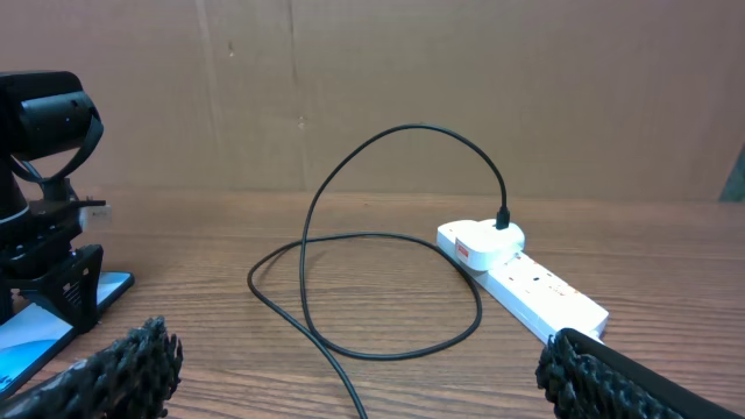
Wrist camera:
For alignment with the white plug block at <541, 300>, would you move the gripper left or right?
right
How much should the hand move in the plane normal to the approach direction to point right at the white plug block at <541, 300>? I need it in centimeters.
15.5 centimeters right and 14.7 centimeters down
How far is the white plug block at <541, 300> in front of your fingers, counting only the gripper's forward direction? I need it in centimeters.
20.5 centimeters
